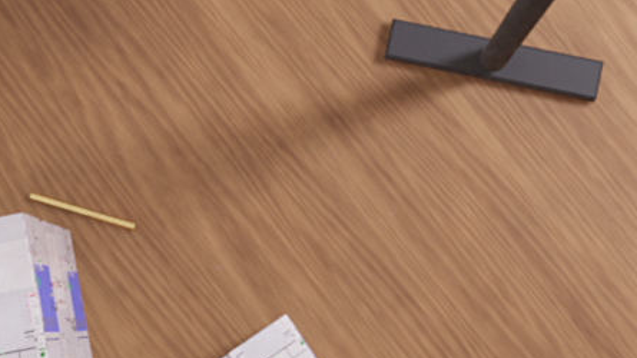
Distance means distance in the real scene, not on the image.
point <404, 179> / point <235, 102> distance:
5.5 inches
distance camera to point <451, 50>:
36.5 inches
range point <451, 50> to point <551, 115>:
3.5 inches
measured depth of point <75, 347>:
33.6 inches
